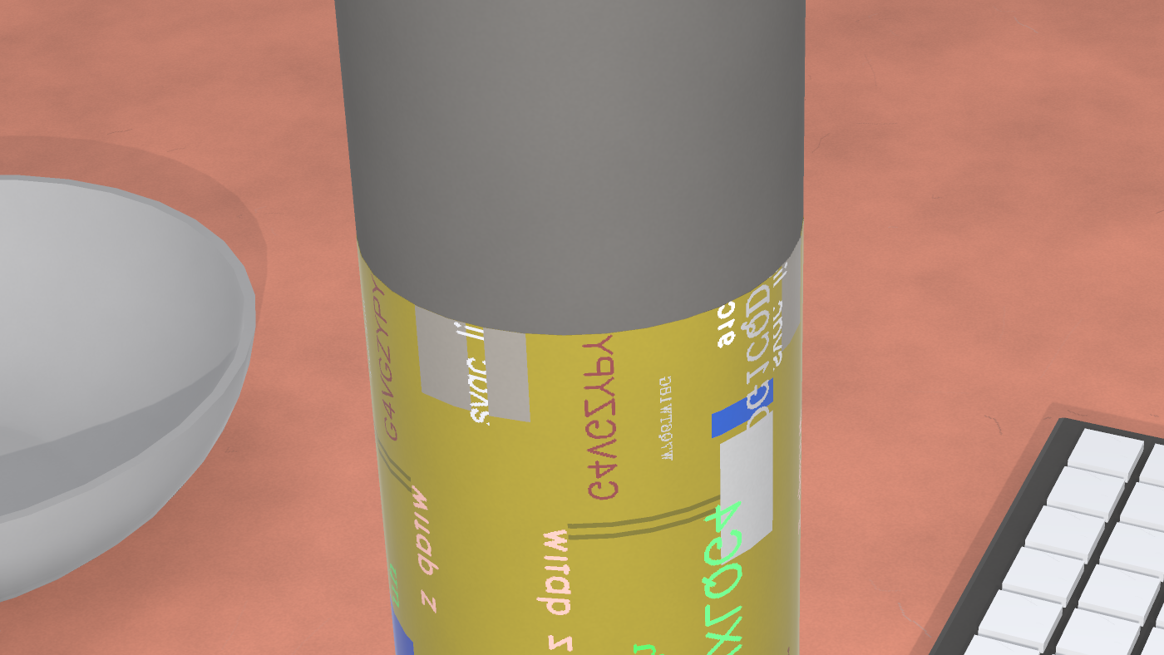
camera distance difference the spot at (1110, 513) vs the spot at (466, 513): 6.1 inches.
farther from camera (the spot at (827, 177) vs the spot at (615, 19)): The spot at (827, 177).
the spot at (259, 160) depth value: 34.1 inches.
